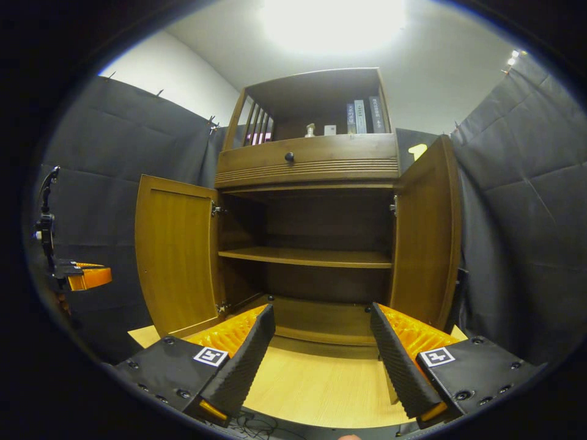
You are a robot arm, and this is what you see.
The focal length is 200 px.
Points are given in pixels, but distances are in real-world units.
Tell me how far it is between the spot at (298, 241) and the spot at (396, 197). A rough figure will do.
Around 0.57 meters.
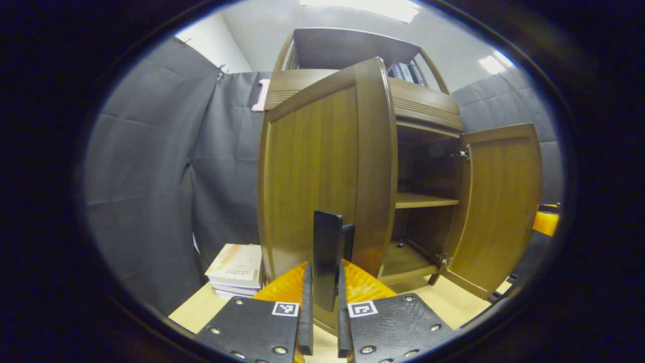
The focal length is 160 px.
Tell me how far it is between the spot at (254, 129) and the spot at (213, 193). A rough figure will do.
Around 0.52 meters.
